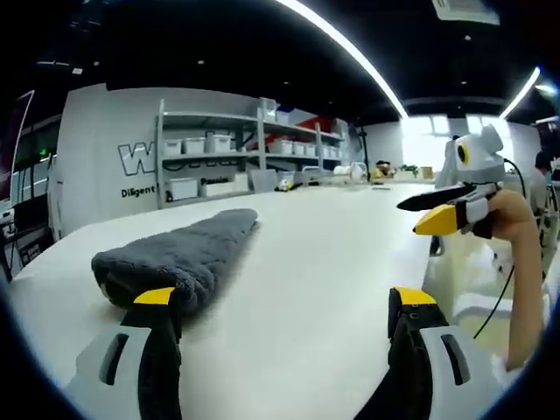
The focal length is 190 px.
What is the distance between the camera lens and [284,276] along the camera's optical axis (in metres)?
0.193

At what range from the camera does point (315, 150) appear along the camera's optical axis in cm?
360.7

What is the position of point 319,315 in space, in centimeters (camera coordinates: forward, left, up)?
(12.5, -2.8, -8.2)

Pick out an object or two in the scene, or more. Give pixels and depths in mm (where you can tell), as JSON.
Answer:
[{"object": "white table", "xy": [325, 262], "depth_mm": 215}, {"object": "folded dark grey towel", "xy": [179, 254]}]

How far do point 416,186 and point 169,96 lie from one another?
340.4 cm

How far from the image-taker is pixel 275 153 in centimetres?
304.0

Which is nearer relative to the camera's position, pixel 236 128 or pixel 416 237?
pixel 416 237

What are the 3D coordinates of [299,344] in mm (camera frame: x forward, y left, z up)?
(98, -11, -88)

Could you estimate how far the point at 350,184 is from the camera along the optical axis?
44.40 inches

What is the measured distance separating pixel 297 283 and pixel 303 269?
33mm

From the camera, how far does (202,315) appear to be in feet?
0.418

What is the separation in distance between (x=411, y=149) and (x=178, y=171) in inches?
239.62

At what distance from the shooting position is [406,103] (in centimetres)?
367.5

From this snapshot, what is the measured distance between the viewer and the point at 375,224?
351mm

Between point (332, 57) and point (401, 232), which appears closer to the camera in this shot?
point (401, 232)

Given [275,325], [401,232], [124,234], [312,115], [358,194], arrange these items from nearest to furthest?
[275,325] < [401,232] < [124,234] < [358,194] < [312,115]

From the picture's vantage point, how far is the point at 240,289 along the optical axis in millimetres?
171

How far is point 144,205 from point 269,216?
2.531 meters
